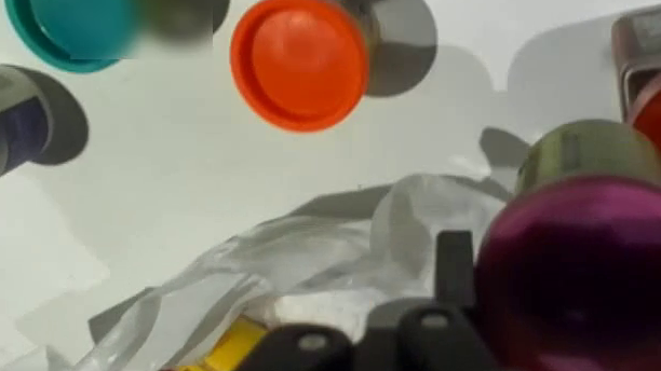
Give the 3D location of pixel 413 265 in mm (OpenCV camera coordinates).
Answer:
(29, 28, 276)

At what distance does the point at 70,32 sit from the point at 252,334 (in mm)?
160

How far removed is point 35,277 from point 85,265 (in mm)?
32

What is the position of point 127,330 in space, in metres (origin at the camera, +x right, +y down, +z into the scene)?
(-0.078, 0.057, 0.327)

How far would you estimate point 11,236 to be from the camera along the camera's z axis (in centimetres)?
43.5

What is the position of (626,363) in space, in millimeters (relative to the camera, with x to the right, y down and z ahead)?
(57, 35, 148)

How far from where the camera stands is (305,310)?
1.299 feet

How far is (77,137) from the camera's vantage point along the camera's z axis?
1.303 ft

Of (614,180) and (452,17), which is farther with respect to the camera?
(452,17)

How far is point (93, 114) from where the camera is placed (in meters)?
0.389

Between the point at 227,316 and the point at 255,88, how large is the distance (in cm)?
10.5

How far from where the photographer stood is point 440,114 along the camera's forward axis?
33.9 cm

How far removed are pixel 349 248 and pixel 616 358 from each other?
0.157 meters

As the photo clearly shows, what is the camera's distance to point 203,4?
1.147 feet

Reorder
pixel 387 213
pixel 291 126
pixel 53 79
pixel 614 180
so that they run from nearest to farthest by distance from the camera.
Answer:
pixel 614 180, pixel 387 213, pixel 291 126, pixel 53 79

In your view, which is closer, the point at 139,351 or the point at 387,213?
the point at 387,213

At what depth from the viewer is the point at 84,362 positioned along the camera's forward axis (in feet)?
1.096

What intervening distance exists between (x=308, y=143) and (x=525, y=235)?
0.222 meters

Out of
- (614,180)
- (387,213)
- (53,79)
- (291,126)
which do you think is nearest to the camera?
(614,180)

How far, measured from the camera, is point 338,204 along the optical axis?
1.221 feet

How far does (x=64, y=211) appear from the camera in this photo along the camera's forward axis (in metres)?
0.419

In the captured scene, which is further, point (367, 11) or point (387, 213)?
point (367, 11)

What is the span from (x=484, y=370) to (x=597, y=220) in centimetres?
4.7
